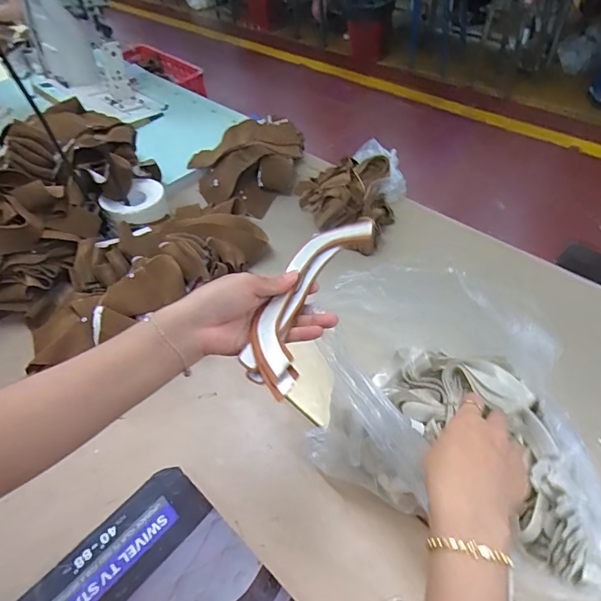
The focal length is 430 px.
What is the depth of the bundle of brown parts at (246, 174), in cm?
104.5
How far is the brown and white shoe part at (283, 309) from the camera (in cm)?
41.6
